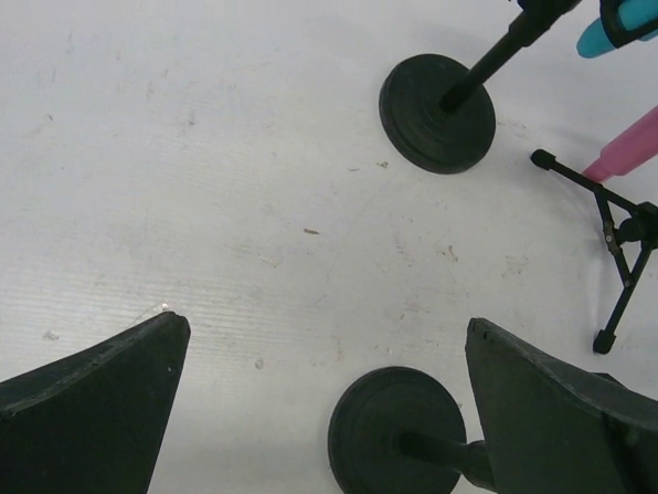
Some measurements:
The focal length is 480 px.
If this photo were printed on thin paper and viewed from the back against a light, which side would the stand at (654, 221) be on, left or right?
=> Left
Which way does the stand at (654, 221) travel if it's shoved outward, away from the photo's middle, left or right?
=> Right
